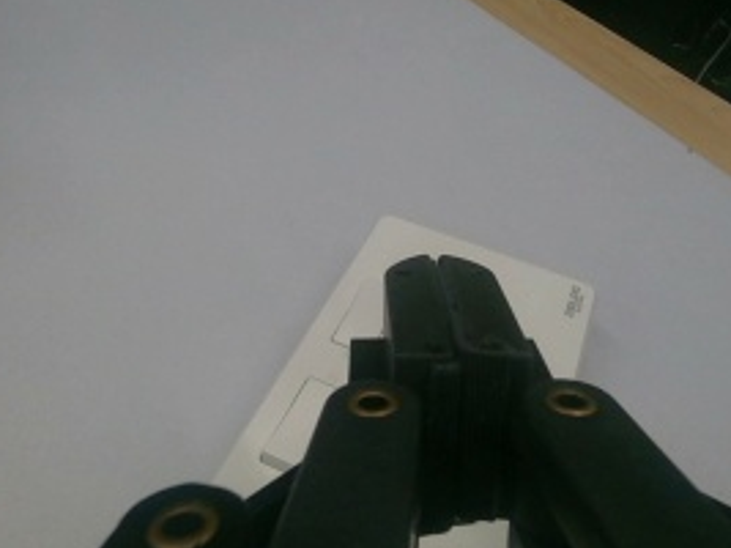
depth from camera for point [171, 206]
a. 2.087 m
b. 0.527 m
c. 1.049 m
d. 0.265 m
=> d. 0.265 m
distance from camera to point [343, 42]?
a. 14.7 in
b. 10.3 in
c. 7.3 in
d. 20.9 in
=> a. 14.7 in
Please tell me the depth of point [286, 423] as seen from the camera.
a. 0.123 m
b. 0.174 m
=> b. 0.174 m
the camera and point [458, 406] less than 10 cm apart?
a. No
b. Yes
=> b. Yes
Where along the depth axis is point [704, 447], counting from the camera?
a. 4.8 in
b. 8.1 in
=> b. 8.1 in
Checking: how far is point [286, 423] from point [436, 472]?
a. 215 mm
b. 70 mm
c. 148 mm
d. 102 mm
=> d. 102 mm
